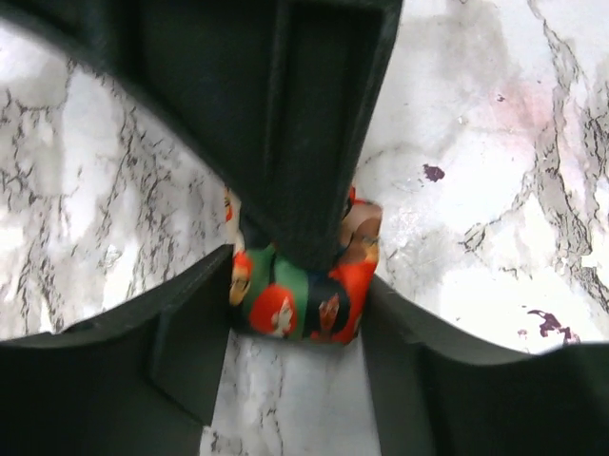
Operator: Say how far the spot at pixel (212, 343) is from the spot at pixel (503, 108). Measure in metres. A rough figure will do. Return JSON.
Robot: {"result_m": 0.16}
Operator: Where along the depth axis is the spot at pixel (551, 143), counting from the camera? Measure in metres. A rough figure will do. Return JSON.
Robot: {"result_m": 0.17}
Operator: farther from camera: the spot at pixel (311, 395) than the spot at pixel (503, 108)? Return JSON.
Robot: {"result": false}
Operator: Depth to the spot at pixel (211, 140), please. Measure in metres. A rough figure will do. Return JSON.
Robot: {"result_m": 0.10}
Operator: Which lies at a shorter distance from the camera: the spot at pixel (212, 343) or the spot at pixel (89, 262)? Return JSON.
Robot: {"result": "spot at pixel (212, 343)"}
